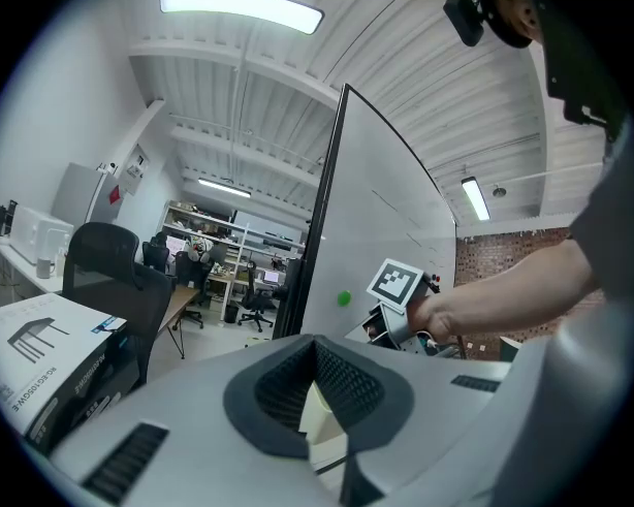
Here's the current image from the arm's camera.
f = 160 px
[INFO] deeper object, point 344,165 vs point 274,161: Point 274,161.
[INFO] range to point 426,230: 0.6 m.
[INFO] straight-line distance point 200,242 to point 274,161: 1.9 m.
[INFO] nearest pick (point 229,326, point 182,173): Point 229,326.
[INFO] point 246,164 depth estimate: 2.8 m.
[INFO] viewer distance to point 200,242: 1.8 m.
